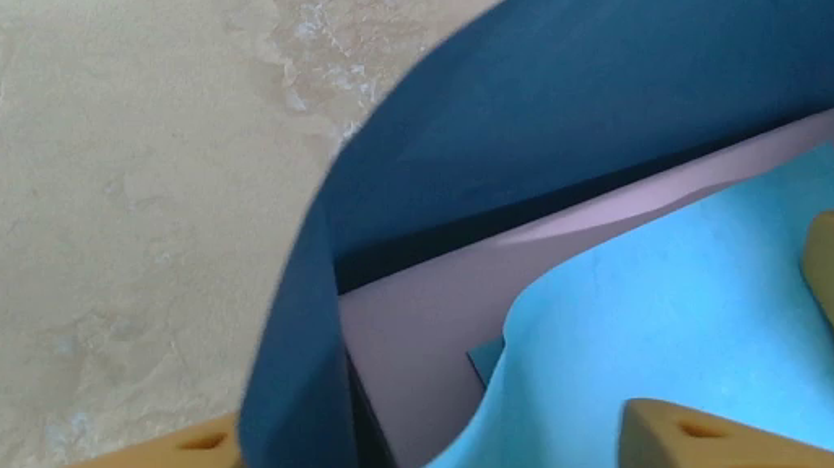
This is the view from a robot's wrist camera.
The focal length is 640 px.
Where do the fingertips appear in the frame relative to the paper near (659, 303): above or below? Below
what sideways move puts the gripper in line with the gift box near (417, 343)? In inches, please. Left by 0.2 in
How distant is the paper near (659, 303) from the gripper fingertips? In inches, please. ~2.2 in
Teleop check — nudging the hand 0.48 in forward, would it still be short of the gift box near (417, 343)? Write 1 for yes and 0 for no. 1
